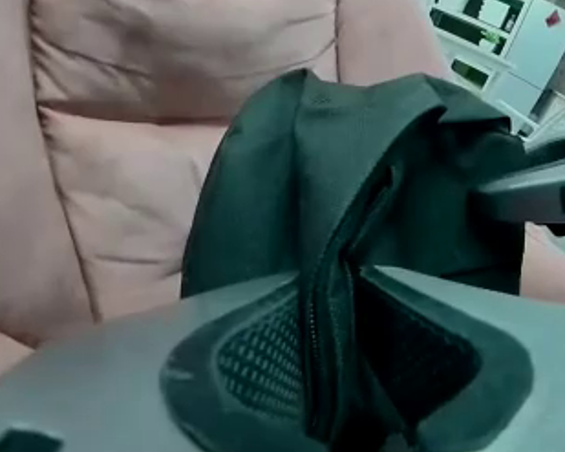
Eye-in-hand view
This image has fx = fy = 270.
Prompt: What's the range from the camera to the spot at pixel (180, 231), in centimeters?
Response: Its depth is about 28.3 cm.

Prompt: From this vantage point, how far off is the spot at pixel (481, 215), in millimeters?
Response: Estimated at 157 mm.

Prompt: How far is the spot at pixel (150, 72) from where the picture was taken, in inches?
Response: 8.5 in, roughly.

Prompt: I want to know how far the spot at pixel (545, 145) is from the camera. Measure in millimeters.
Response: 151 mm.

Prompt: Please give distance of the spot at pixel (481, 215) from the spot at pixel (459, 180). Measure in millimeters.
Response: Close to 30 mm.

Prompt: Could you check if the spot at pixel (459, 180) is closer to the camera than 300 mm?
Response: Yep

